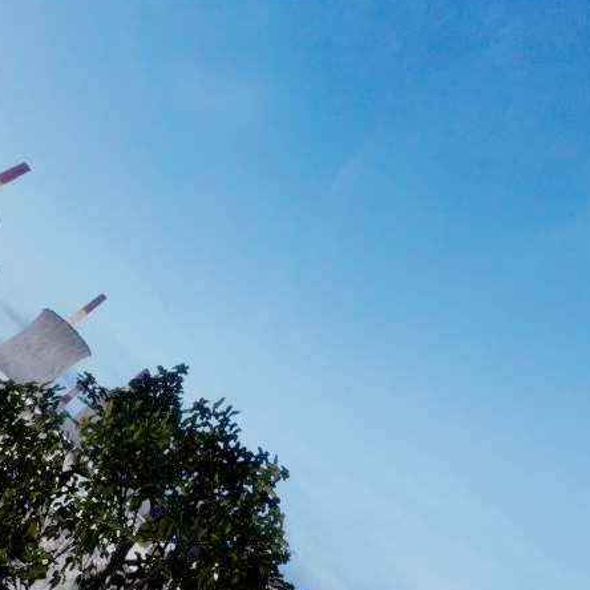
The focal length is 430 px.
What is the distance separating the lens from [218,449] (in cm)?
557

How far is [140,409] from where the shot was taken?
7.10m

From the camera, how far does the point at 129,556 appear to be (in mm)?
16498

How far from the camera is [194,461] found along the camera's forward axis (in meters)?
6.04

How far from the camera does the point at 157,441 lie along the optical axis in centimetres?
612

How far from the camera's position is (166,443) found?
246 inches

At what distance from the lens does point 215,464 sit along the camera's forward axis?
5570mm

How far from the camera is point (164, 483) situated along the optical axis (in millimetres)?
4801

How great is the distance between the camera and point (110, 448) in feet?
18.2

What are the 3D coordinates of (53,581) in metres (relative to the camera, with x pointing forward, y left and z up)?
(7.35, 4.57, -5.36)

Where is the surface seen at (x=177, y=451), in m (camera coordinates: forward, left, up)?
(6.36, 1.89, -2.45)
